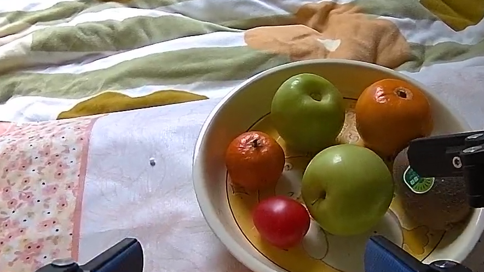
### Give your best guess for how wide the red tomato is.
approximately 0.03 m

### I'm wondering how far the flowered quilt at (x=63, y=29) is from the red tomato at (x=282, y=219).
approximately 0.67 m

